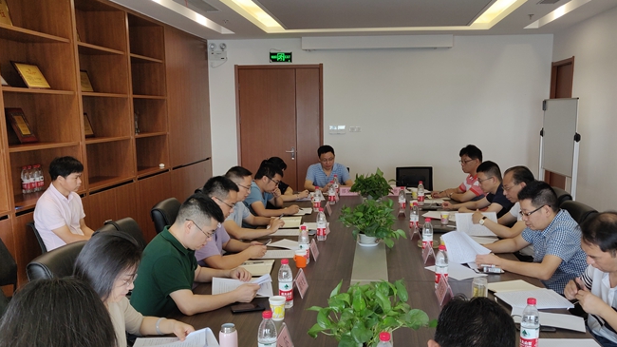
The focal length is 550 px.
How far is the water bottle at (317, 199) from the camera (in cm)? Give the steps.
Edges: (320, 189), (316, 210)
Physical span ≈ 19.6 cm
Apparent span = √((320 − 316)² + (210 − 189)²) = 21 px
Distance from the camera = focal length × physical span / apparent span = 550 × 19.6 / 21 = 513.3 cm
